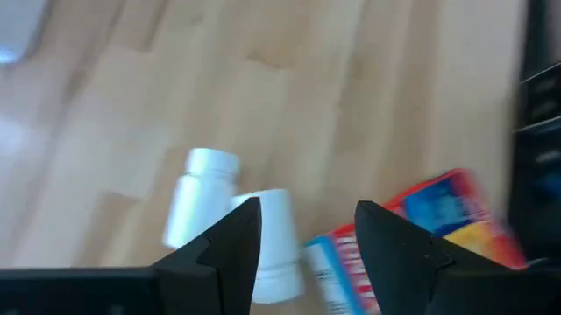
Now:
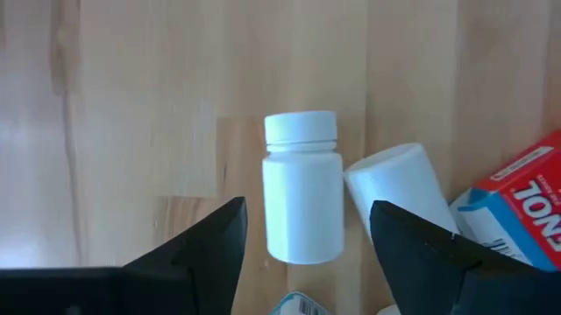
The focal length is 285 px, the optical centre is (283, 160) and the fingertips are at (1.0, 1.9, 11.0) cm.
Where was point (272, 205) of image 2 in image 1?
[182, 209]
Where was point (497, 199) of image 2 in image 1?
[327, 239]
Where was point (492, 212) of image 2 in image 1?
[322, 248]
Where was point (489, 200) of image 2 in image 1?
[322, 239]
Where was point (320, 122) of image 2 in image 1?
[229, 160]
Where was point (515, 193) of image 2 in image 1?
[338, 238]
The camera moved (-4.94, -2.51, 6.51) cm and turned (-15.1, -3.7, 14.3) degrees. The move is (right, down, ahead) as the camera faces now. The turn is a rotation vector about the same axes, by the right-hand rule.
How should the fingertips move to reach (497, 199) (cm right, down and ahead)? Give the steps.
Match in image 1: (327, 239)
Lens distortion: small
Without the rotation = (327, 239) rotated by (15.1, 3.7, -14.3) degrees = (353, 148)
Shift in x = 353 − 497 = -144 px
Pixels from centre = 353 − 283 = 70 px
Depth = (focal length × move right − pixels from centre × move ahead) / shift = (285 × (-4.94) − 70 × 6.51) / (-144) = (-1407.9 − 455.7) / (-144) = -1863.6 / (-144) = 12.9 cm
Right of the camera = (x − centre x) × depth / focal length = (497 − 283) × 12.9 / 285 = 9.7 cm
Down from the camera = (y − centre y) × depth / focal length = (199 − 160) × 12.9 / 285 = 1.8 cm
From the fingertips = (right, down, depth) − fingertips = (9.7, 1.8, 12.9) − (1.0, 1.9, 11.0) = (8.7, -0.1, 1.9) cm
Between the fingers? no
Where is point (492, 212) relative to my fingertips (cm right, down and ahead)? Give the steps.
Match in image 1: (322, 248)
Lens distortion: small
Without the rotation = (322, 248) rotated by (15.1, 3.7, -14.3) degrees = (350, 157)
Shift in x = 350 − 492 = -142 px
Pixels from centre = 350 − 283 = 67 px
Depth = (focal length × move right − pixels from centre × move ahead) / shift = (285 × (-4.94) − 67 × 6.51) / (-142) = (-1407.9 − 436.17) / (-142) = -1844.07 / (-142) = 13.0 cm
Right of the camera ≈ 9.7 cm
Down from the camera ≈ 2.4 cm
From the fingertips = (right, down, depth) − fingertips = (9.7, 2.4, 13.0) − (1.0, 1.9, 11.0) = (8.7, 0.5, 2.0) cm
Between the fingers? no
